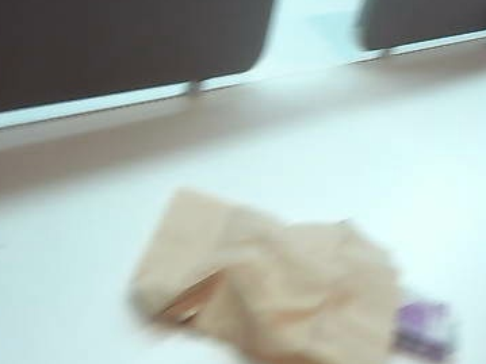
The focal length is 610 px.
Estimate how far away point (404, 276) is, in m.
0.514
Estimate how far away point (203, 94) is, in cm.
73.3
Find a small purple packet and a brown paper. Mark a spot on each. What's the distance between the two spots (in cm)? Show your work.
Small purple packet: at (425, 324), depth ≈ 45.2 cm
Brown paper: at (305, 294), depth ≈ 43.2 cm
Difference in the image plane ≈ 9.3 cm
Depth difference = 45.2 − 43.2 = 2.0 cm
Total distance = √(difference in the image plane² + depth difference²) = √(9.3² + 2.0²) = 9.5 cm
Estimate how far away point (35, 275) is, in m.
0.422
